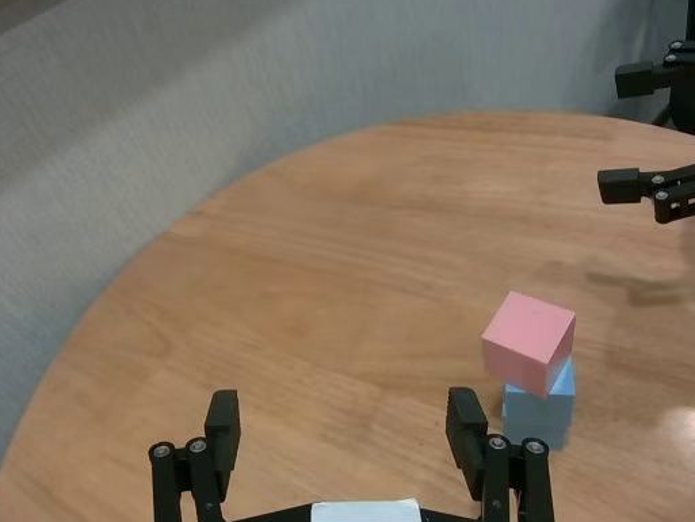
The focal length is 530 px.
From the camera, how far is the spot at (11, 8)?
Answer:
About 34.6 cm.
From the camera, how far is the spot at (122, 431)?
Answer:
About 35.6 cm.
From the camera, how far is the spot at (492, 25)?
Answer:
About 78.1 cm.
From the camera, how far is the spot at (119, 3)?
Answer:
About 39.7 cm.
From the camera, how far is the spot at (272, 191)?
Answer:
About 50.6 cm.
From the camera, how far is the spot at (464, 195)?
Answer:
About 44.1 cm.
